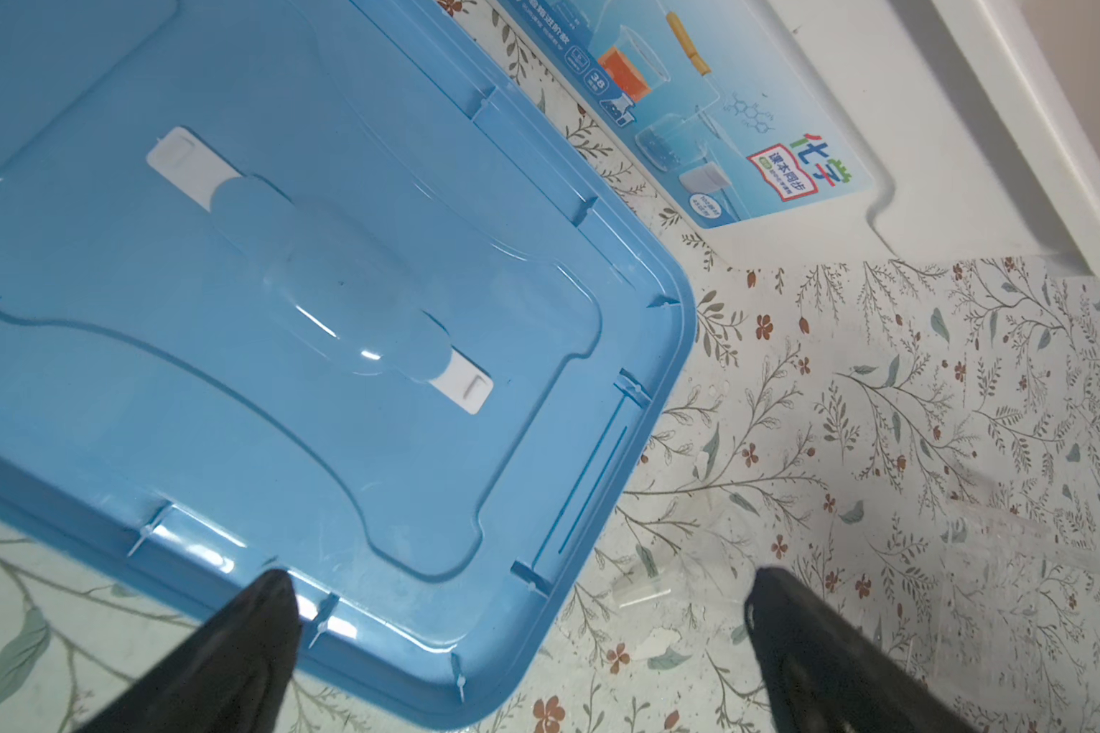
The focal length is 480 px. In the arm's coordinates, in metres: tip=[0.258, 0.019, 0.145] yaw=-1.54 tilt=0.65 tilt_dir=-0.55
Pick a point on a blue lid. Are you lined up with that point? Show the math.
Blue lid: pixel (286, 317)
Where the gripper would land if lowered straight down: (408, 461)
Error right in the picture ≈ -0.051 m
Error up in the picture ≈ 0.061 m
Picture right, in the arm's axes = (cos(yaw), sin(yaw)) = (cos(-1.54), sin(-1.54)) = (0.031, -1.000)
Picture up, in the arm's axes = (-sin(yaw), cos(yaw)) = (1.000, 0.031)
Move = error right * picture right + error up * picture up = -0.051 * (0.031, -1.000) + 0.061 * (1.000, 0.031) = (0.059, 0.053) m
Goal = tip + move = (0.258, 0.019) + (0.059, 0.053) = (0.317, 0.072) m
Distance to move = sqrt(0.059^2 + 0.053^2) = 0.079 m
Lined up (within 0.02 m)? 0.079 >= 0.02, so no
